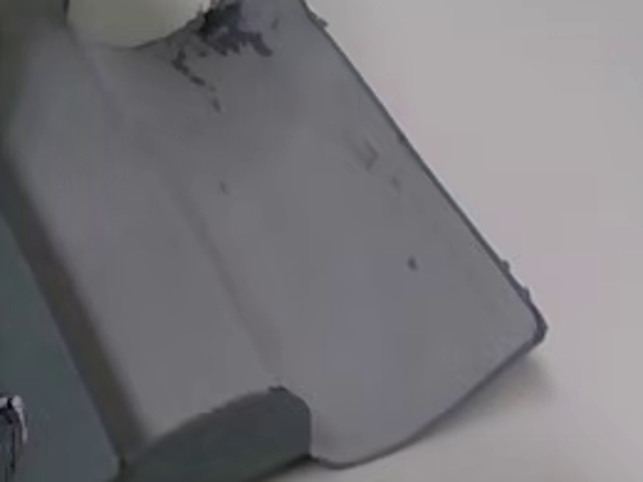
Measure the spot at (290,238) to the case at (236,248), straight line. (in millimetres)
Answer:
roughly 14 mm
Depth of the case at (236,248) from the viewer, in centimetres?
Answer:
I'd say 24.5 cm.
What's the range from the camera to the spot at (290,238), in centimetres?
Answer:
Looks like 24.9 cm.
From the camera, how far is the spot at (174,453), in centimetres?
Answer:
Roughly 18.3 cm from the viewpoint.
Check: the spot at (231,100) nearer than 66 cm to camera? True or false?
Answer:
True
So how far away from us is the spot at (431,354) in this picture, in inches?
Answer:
Estimated at 9.1 in.
